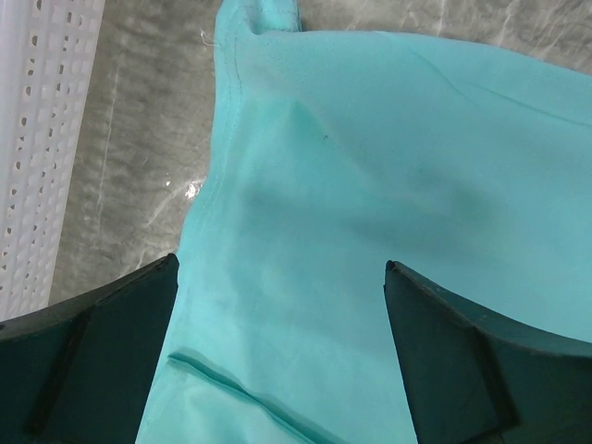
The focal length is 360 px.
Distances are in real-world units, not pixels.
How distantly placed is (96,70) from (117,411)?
0.192m

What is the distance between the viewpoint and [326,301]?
9.48 inches

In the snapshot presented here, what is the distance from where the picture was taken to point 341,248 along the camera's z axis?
0.229m

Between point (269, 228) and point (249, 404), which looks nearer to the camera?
point (269, 228)

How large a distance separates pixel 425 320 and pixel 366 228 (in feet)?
0.402

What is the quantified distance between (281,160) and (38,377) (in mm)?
166

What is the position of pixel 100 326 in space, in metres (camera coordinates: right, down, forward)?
(-0.049, 0.026, 0.091)

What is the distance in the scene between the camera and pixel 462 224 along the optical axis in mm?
217

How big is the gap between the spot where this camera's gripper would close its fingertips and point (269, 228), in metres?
0.082

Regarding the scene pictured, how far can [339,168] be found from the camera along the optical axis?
21.4 centimetres

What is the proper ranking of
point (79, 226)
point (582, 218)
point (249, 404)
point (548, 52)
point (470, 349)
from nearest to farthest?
1. point (470, 349)
2. point (548, 52)
3. point (582, 218)
4. point (79, 226)
5. point (249, 404)

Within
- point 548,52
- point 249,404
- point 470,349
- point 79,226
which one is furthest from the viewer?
point 249,404

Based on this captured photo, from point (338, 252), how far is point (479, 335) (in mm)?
154

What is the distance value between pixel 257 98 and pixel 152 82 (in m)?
0.063

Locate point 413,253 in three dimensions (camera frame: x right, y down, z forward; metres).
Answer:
(0.074, 0.018, 0.225)

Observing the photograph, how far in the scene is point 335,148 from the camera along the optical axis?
0.691 feet

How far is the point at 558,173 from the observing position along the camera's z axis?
20.3 cm

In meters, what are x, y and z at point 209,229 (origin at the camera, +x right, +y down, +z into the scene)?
(-0.055, 0.004, 0.234)

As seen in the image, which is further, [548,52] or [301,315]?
[301,315]

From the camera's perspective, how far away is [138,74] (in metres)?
0.209

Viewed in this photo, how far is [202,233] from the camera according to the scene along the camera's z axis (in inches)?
9.24

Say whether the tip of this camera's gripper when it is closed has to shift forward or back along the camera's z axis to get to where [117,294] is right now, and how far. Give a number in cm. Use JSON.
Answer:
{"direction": "back", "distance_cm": 4.9}

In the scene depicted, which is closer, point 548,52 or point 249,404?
point 548,52

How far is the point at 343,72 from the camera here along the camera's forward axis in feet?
0.646

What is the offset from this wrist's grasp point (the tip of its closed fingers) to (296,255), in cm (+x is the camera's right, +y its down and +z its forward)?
(0.7, 0.2, 8.4)

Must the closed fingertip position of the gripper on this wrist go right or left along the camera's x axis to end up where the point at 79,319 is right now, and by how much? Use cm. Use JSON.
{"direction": "left", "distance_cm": 4.4}

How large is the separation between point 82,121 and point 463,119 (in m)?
0.225
